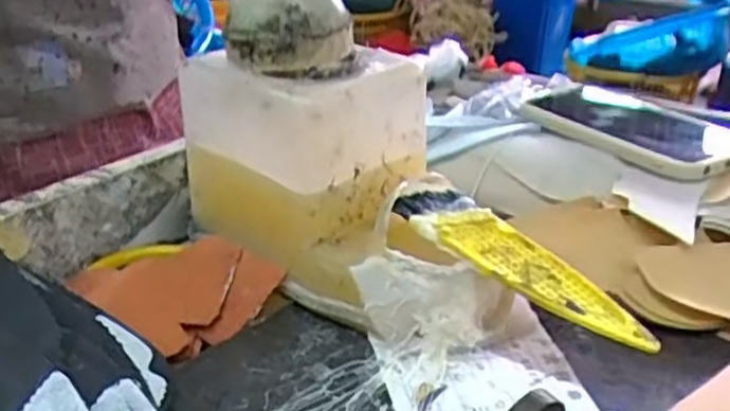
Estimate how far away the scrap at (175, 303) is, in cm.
45.6
